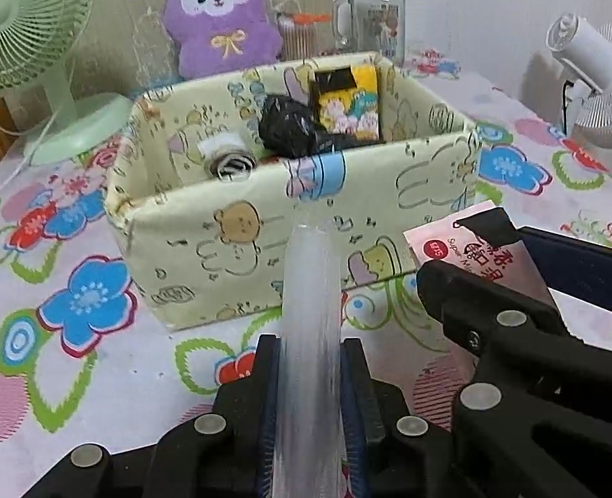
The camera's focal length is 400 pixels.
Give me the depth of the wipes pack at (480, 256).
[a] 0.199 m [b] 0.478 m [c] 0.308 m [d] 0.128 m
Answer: [d]
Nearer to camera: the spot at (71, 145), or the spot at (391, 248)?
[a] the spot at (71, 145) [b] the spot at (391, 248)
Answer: [b]
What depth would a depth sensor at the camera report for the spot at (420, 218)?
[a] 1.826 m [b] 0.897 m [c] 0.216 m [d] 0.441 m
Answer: [c]
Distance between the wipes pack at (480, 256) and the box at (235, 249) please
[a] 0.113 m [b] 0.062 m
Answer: [a]
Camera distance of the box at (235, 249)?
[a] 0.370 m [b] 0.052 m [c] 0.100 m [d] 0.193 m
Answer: [d]
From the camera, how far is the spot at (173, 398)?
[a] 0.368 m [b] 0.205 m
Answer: [b]
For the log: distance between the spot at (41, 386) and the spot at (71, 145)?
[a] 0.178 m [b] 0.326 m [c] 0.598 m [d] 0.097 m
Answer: [b]
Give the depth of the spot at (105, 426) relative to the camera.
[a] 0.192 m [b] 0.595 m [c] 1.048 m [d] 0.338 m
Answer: [a]
